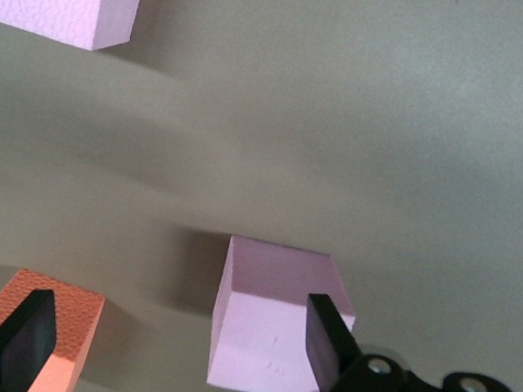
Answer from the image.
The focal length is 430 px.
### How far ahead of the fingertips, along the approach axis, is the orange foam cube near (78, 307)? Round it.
10 centimetres

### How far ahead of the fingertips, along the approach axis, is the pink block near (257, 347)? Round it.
5 centimetres

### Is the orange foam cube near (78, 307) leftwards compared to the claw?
yes

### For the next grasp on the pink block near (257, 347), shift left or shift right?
right

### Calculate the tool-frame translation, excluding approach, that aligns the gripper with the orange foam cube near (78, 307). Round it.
left: 7 centimetres; down: 4 centimetres

